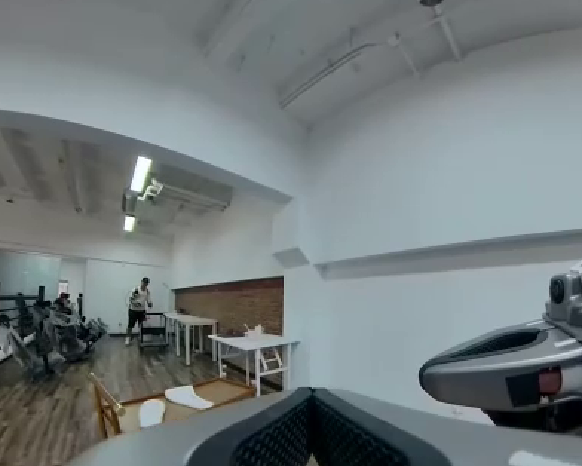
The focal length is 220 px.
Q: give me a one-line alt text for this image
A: Wrist-camera view of a large white-walled room with gym equipment, a person standing at the back and part of another robot gripper on the right.
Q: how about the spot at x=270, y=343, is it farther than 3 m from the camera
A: nope
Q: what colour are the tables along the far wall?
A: The tables are white.
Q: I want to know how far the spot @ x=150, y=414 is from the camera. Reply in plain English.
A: 0.59 m, roughly.
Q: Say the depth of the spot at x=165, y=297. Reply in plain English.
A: Approximately 5.68 m.
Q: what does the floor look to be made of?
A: wood or wood-look planks
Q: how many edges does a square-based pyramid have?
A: A square-based pyramid has eight edges.
